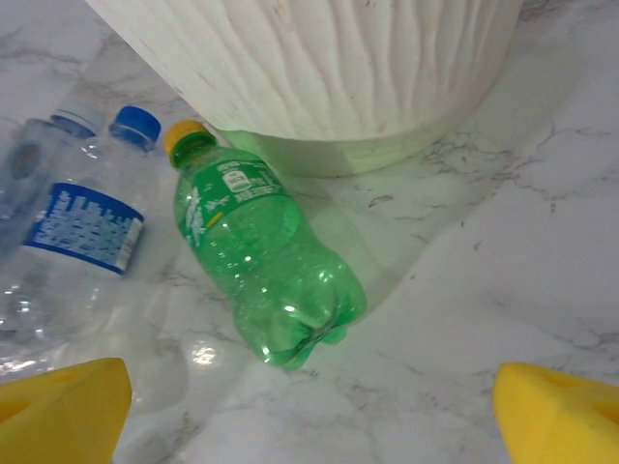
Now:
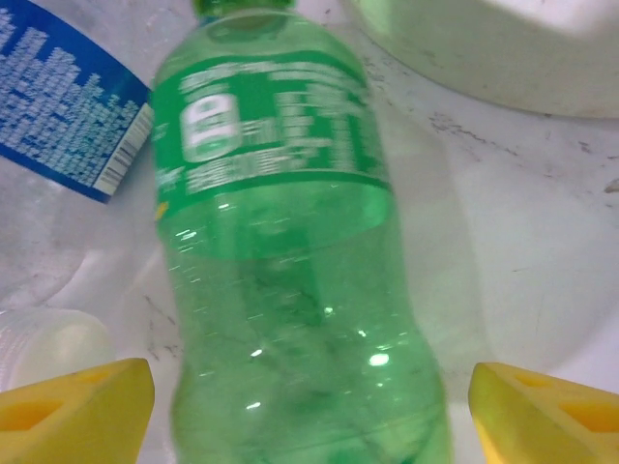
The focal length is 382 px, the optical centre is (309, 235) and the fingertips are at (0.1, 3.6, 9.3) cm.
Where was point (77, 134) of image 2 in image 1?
[104, 239]
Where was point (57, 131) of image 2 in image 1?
[95, 240]
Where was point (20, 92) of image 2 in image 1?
[77, 225]
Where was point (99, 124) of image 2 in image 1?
[113, 232]
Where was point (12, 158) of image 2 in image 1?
[76, 256]
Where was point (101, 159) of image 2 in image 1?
[116, 250]
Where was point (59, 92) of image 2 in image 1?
[93, 221]
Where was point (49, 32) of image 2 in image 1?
[85, 195]
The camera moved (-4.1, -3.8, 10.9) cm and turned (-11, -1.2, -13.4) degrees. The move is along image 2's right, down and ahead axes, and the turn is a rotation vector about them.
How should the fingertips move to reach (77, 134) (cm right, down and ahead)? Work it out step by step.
Same point in image 1: (104, 239)
Lens distortion: small
With the camera's turn undone = (104, 239) rotated by (11, 1.2, 13.4) degrees = (122, 118)
Shift in x = 122 - 77 = 45 px
Pixels from centre = 122 - 309 = -187 px
Depth = (focal length * move right - pixels from centre * move ahead) / shift = (382 * (-4.1) - (-187) * 10.9) / 45 = (-1566.2 - (-2038.3)) / 45 = 472.1 / 45 = 10.5 cm
Right of the camera = (x - centre x) * depth / focal length = (77 - 309) * 10.5 / 382 = -6.4 cm
Down from the camera = (y - centre y) * depth / focal length = (134 - 235) * 10.5 / 382 = -2.8 cm
From the fingertips = (right, down, depth) - fingertips = (-6.4, -2.8, 10.5) - (0.1, 3.6, 9.3) = (-6.5, -6.4, 1.2) cm
Would closing now pinch that exact spot? no
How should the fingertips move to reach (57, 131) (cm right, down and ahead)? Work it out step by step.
Same point in image 1: (95, 240)
Lens distortion: small
With the camera's turn undone = (95, 240) rotated by (11, 1.2, 13.4) degrees = (113, 117)
Shift in x = 113 - 57 = 56 px
Pixels from centre = 113 - 309 = -196 px
Depth = (focal length * move right - pixels from centre * move ahead) / shift = (382 * (-4.1) - (-196) * 10.9) / 56 = (-1566.2 - (-2136.4)) / 56 = 570.2 / 56 = 10.2 cm
Right of the camera = (x - centre x) * depth / focal length = (57 - 309) * 10.2 / 382 = -6.7 cm
Down from the camera = (y - centre y) * depth / focal length = (131 - 235) * 10.2 / 382 = -2.8 cm
From the fingertips = (right, down, depth) - fingertips = (-6.7, -2.8, 10.2) - (0.1, 3.6, 9.3) = (-6.8, -6.4, 0.9) cm
Would closing now pinch that exact spot? no
